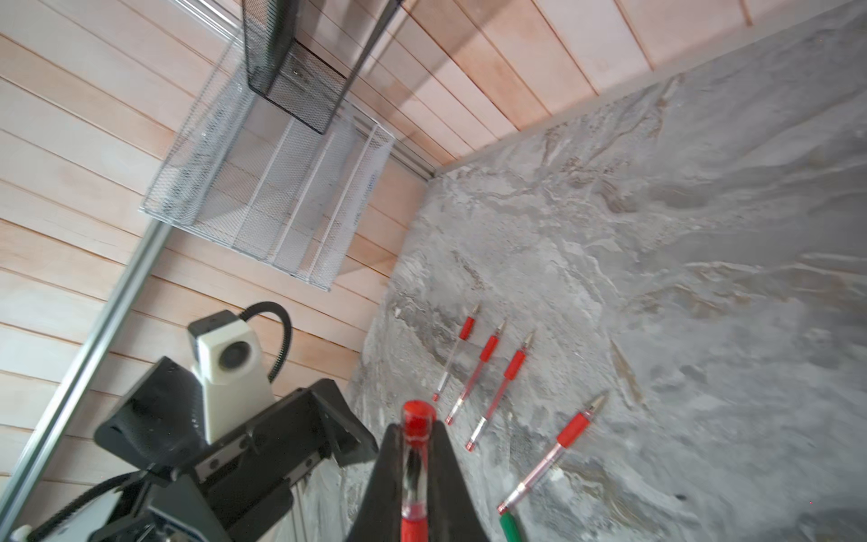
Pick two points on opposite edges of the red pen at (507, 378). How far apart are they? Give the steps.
Real size ≈ 13.9 cm
Opposite edges: (468, 450), (533, 332)
Size in the image = √((533 − 468)² + (450 − 332)²) = 135 px
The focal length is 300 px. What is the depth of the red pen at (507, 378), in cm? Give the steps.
Distance from the camera = focal length × real size ÷ size in the image = 300 × 13.9 ÷ 135 = 30.9 cm
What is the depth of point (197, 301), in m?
0.597
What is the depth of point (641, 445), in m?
0.212
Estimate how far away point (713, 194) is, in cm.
23.5
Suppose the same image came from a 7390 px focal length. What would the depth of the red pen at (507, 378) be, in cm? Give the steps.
Distance from the camera = focal length × real size ÷ size in the image = 7390 × 13.9 ÷ 135 = 760.9 cm
